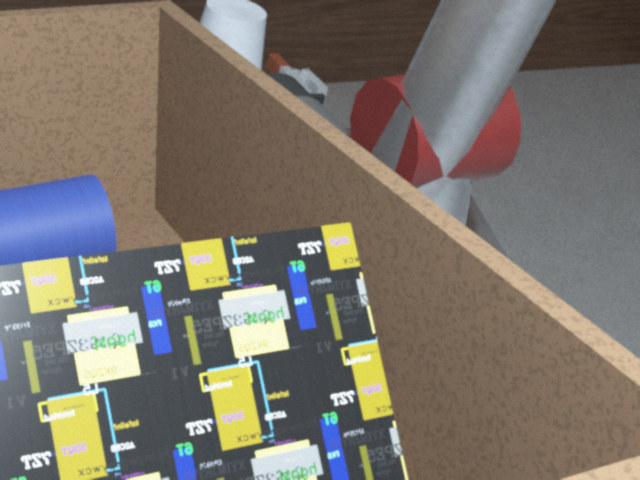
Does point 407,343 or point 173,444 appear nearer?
point 173,444

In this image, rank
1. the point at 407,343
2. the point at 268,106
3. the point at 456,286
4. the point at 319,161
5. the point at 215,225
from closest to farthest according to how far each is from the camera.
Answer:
the point at 456,286 → the point at 407,343 → the point at 319,161 → the point at 268,106 → the point at 215,225

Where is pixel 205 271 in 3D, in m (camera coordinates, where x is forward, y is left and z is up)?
(0.495, 0.047, -0.013)

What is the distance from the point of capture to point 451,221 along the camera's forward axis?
61.5 centimetres

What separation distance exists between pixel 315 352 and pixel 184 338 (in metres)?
0.06

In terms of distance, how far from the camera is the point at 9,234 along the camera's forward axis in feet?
2.61

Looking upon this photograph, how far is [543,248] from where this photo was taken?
2.97 m

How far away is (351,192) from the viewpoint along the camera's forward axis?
2.240 feet

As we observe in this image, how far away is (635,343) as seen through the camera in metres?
2.60

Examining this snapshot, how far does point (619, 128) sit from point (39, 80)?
10.165 feet

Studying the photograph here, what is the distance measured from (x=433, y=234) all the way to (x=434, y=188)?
0.643ft

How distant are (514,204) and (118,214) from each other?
2322mm

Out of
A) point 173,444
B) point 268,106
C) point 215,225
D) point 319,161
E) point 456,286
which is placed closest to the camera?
point 173,444

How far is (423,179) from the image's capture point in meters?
0.79

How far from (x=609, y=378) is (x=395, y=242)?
0.17 metres

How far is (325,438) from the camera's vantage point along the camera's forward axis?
501mm

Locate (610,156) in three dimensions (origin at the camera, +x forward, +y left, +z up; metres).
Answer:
(3.544, -0.851, 0.245)

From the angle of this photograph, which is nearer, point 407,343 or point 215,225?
point 407,343

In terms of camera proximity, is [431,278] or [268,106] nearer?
[431,278]

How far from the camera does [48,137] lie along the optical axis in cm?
90.8

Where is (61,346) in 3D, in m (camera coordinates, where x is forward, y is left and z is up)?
(0.461, 0.099, -0.041)

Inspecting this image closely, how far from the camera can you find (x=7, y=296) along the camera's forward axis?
1.499ft

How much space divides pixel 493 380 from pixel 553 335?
0.06m
